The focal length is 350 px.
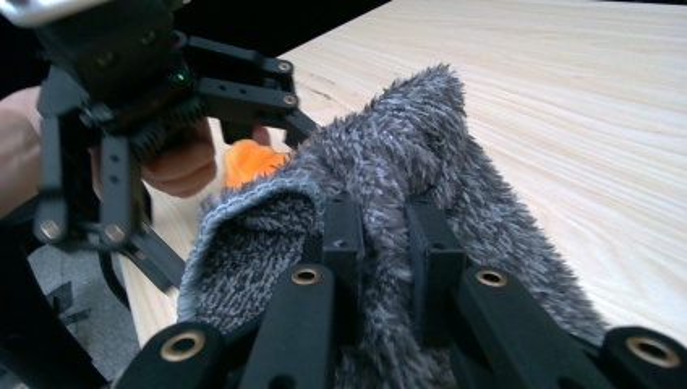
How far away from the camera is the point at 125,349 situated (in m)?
1.067

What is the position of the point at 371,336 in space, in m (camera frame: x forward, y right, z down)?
(0.079, 0.007, 0.032)

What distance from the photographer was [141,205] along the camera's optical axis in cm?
15.2

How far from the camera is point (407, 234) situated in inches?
3.50

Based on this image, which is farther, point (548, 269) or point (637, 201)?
point (637, 201)

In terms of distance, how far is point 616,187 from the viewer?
0.747ft

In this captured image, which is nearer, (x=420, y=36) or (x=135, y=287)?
(x=135, y=287)

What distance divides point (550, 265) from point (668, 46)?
0.364m

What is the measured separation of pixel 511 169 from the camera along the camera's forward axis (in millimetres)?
262

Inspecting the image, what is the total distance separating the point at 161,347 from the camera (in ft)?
0.187

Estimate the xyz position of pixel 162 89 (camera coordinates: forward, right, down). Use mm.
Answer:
(166, -85, -50)

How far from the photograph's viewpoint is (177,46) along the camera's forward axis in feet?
0.567

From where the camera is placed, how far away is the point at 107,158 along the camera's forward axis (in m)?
0.151

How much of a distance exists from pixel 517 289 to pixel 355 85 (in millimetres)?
388

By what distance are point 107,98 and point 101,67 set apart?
0.018 metres

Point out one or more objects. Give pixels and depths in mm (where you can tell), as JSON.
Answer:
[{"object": "orange ball", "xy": [247, 162]}, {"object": "grey fuzzy cloth", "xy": [389, 195], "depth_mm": 93}]

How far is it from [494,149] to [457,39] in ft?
0.763

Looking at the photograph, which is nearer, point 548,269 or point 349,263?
point 349,263
